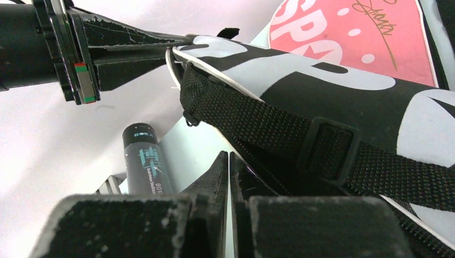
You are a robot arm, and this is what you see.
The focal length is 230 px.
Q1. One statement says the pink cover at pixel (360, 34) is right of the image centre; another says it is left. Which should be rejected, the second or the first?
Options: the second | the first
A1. the second

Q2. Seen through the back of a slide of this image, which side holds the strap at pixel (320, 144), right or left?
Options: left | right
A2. left

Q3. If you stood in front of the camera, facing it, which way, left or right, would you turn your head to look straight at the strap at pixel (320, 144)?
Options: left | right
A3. left

